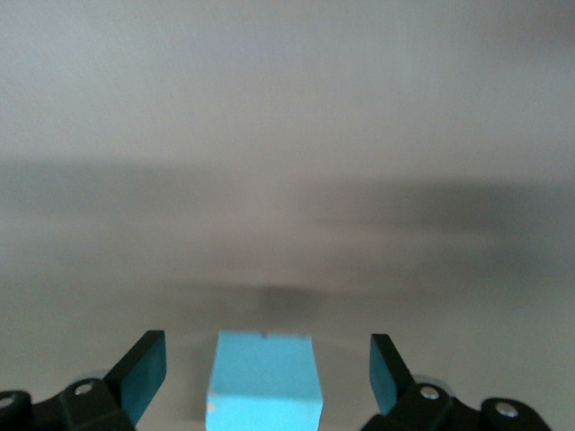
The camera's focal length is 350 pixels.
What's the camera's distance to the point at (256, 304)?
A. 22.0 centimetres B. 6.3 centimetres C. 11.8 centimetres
A
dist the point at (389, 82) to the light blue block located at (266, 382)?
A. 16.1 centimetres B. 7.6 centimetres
A
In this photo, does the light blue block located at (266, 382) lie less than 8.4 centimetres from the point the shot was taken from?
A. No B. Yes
A
